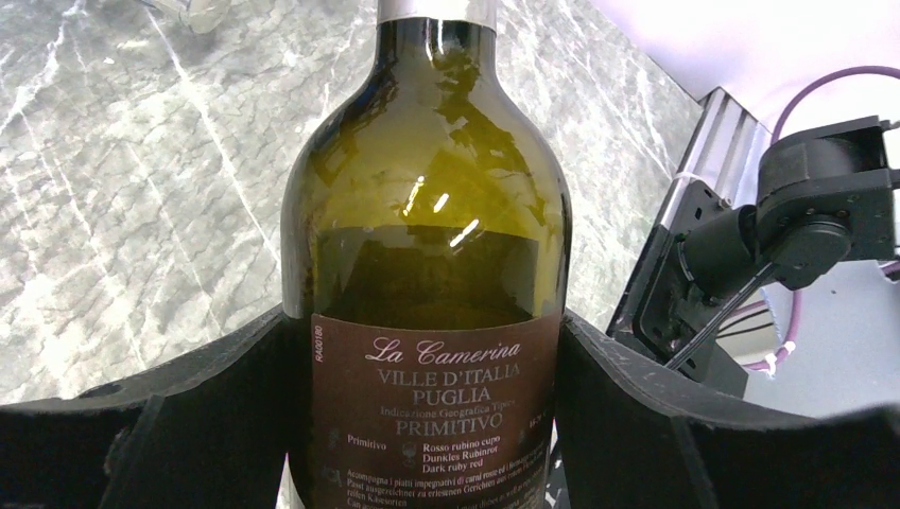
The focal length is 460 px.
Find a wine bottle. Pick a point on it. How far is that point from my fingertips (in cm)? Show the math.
Where the fingertips would meet: pixel (430, 311), depth ≈ 14.9 cm
Wine bottle: pixel (426, 214), depth ≈ 8.9 cm
Ahead = object depth − fingertip depth = 8.9 − 14.9 = -6.0 cm
Right of the fingertips ≈ 0.2 cm
Down from the fingertips ≈ -2.6 cm
Total distance = √(ahead² + right² + down²) = √((-6.0)² + 0.2² + (-2.6)²) = 6.5 cm
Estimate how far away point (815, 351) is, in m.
0.428
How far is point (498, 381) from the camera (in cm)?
9.5
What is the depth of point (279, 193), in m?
0.270
